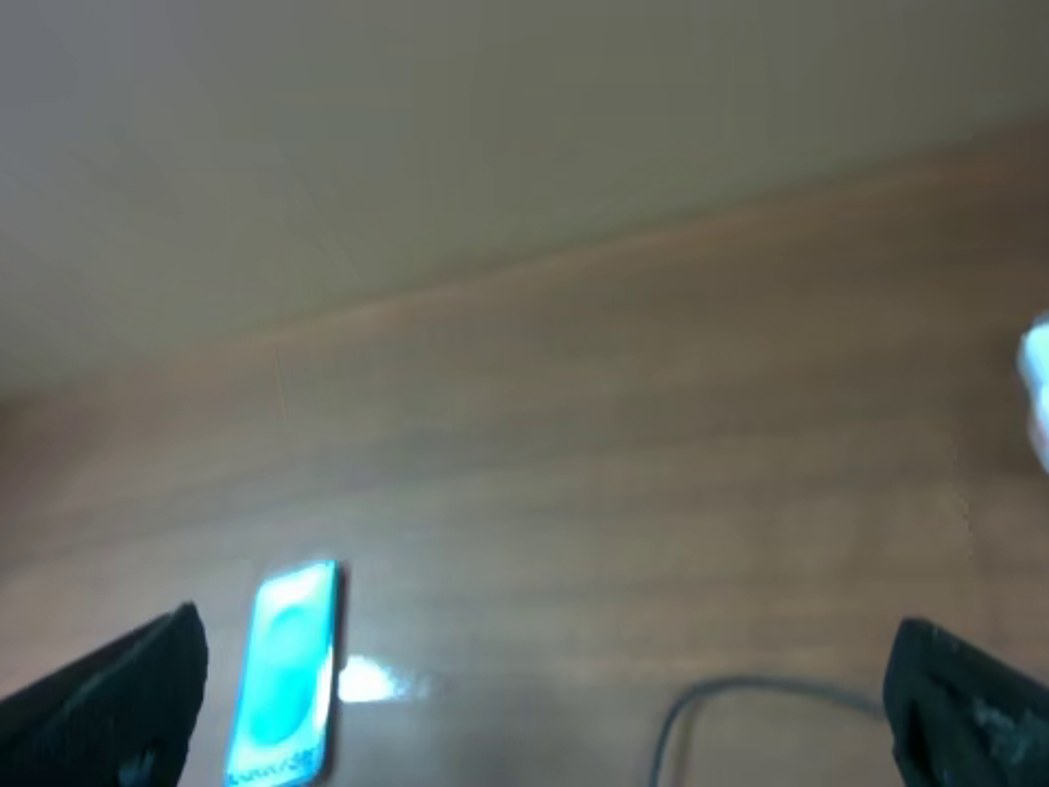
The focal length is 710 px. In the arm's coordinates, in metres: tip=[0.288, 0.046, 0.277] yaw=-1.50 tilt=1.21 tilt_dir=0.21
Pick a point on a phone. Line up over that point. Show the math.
Phone: pixel (283, 722)
Where the gripper would land: below the picture
Gap right in the picture ≈ -0.278 m
Gap up in the picture ≈ 0.108 m
Picture right, in the arm's axes = (cos(yaw), sin(yaw)) = (cos(-1.50), sin(-1.50)) = (0.071, -0.997)
Picture up, in the arm's axes = (-sin(yaw), cos(yaw)) = (0.997, 0.071)
Move = gap right × picture right + gap up × picture up = -0.278 × (0.071, -0.997) + 0.108 × (0.997, 0.071) = (0.088, 0.285) m
New position = tip + move = (0.288, 0.046) + (0.088, 0.285) = (0.376, 0.331) m
Length of the move = √(0.088² + 0.285²) = 0.298 m
Lined up already (within 0.02 m)? 0.298 ≥ 0.02, so no
